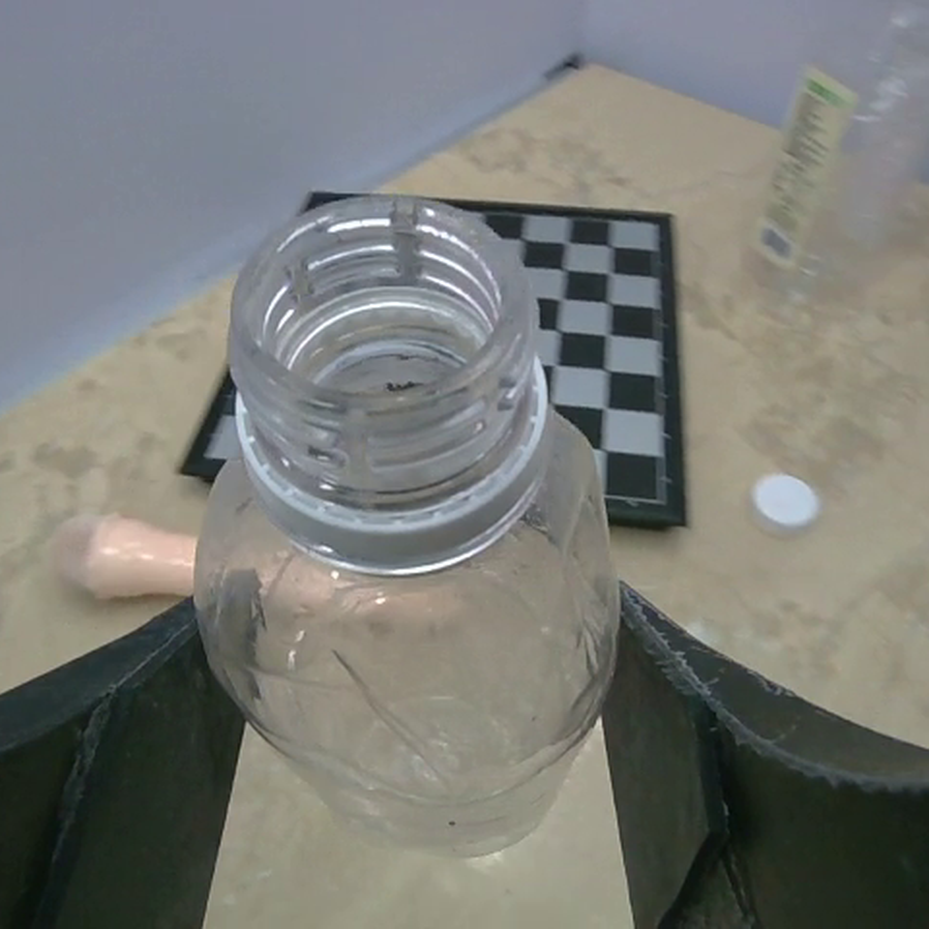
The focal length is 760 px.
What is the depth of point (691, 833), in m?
0.08
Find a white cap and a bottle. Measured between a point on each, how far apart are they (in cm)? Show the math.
White cap: at (784, 502), depth ≈ 46.3 cm
Bottle: at (869, 97), depth ≈ 46.6 cm
Difference in the image plane ≈ 25.8 cm
Depth difference = 46.6 - 46.3 = 0.3 cm
Distance = √(difference in the image plane² + depth difference²) = √(25.8² + 0.3²) = 25.8 cm
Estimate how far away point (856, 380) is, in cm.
53.7
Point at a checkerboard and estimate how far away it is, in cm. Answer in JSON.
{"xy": [599, 266], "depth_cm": 58.9}
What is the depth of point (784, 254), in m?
0.57
